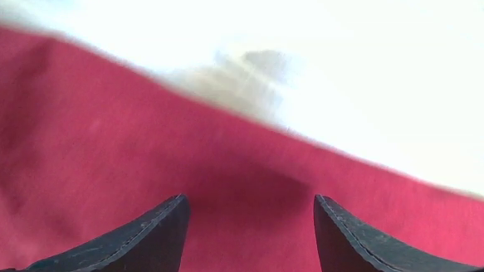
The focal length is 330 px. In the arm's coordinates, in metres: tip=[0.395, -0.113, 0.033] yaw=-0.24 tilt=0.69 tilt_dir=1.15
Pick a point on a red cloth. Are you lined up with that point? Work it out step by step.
Red cloth: pixel (97, 143)
Spot straight below the gripper: (247, 195)
Gap right in the image ≈ -0.067 m
Gap up in the image ≈ 0.027 m
Image right, in the arm's axes = (cos(yaw), sin(yaw)) = (cos(-0.24), sin(-0.24)) = (0.971, -0.238)
Image up, in the arm's axes = (-sin(yaw), cos(yaw)) = (0.238, 0.971)
Move = gap right × image right + gap up × image up = -0.067 × (0.971, -0.238) + 0.027 × (0.238, 0.971) = (-0.059, 0.042) m
Target = tip + move = (0.395, -0.113) + (-0.059, 0.042) = (0.336, -0.071) m
Distance to move = √((-0.059)² + 0.042²) = 0.072 m
Lined up (within 0.02 m)? 0.072 ≥ 0.02, so no
